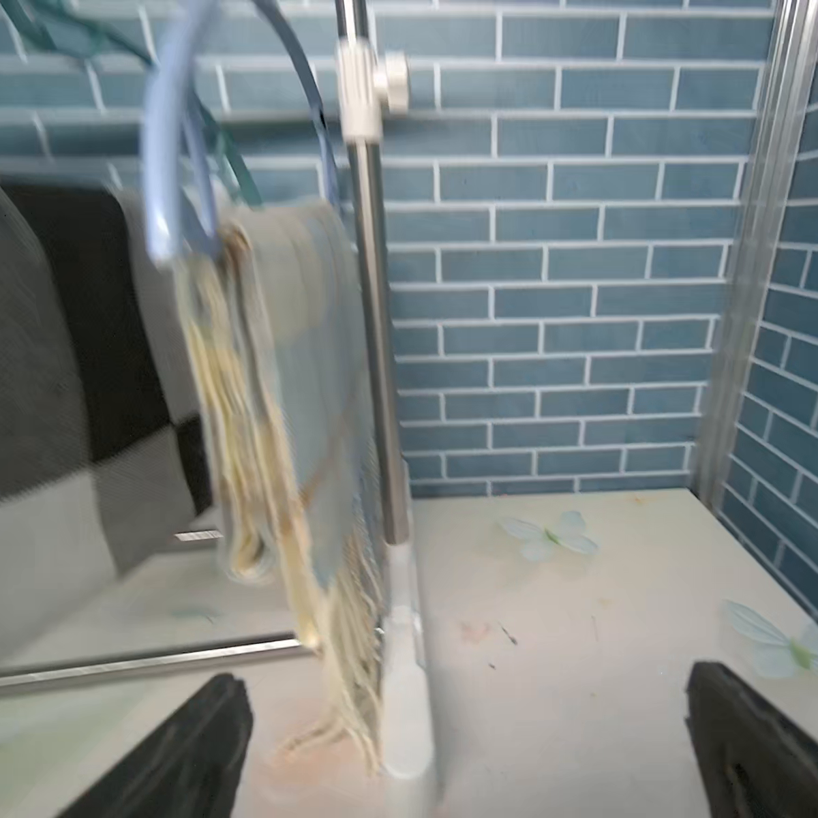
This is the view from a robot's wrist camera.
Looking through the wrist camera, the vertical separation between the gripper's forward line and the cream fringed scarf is 39 mm up.
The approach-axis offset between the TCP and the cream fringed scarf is 145 mm.
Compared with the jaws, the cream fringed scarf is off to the left.
